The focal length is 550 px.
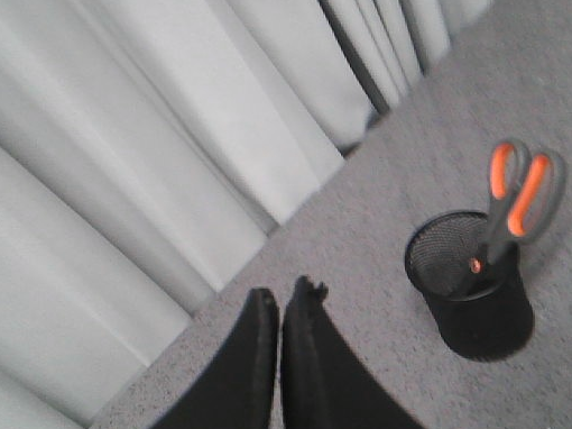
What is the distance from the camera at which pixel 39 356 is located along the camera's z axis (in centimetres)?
56.5

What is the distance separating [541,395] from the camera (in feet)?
1.48

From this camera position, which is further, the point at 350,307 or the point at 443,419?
the point at 350,307

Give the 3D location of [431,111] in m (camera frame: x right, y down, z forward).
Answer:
(0.194, -0.137, 0.734)

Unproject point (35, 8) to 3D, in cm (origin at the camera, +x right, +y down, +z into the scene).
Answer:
(-21.0, -17.3, 45.4)

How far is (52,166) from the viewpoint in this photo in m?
0.52

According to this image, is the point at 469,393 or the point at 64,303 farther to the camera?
the point at 64,303

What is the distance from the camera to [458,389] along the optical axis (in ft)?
1.57

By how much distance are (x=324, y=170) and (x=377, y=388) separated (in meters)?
0.64

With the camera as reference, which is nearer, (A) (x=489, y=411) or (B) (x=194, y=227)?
(A) (x=489, y=411)

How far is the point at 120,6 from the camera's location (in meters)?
0.50

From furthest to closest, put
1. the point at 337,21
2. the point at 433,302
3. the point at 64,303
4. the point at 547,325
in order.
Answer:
the point at 337,21 → the point at 64,303 → the point at 547,325 → the point at 433,302

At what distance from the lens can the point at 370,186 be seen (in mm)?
687

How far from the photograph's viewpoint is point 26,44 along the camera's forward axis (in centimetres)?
44.6

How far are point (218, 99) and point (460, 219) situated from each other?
10.74 inches

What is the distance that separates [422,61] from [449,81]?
0.08 meters

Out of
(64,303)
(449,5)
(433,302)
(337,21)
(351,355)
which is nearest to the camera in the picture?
(351,355)

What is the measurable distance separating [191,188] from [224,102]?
0.324 ft

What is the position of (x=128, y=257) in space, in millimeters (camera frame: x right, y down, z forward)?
(-167, 45, 592)

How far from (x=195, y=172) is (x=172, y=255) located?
100 millimetres

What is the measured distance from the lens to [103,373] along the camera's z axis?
1.996 feet

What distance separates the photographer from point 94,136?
497 mm

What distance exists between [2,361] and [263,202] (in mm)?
318
